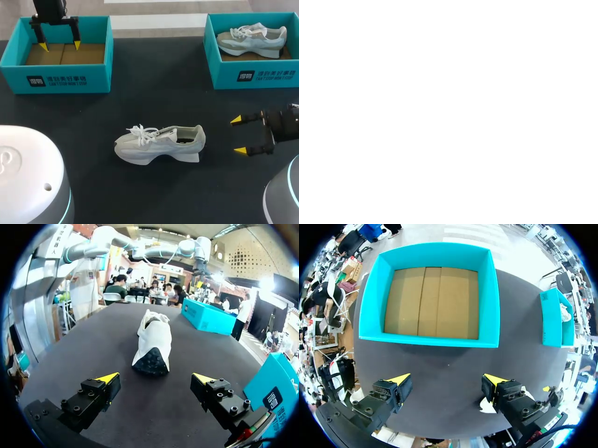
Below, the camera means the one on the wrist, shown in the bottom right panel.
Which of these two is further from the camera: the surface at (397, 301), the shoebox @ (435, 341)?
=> the surface at (397, 301)
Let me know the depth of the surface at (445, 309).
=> about 33.2 centimeters
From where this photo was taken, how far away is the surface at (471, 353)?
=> about 34.8 centimeters
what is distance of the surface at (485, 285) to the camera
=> about 26.2 centimeters
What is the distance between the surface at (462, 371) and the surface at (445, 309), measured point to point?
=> about 23.0 centimeters
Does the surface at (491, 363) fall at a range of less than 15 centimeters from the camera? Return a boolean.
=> false
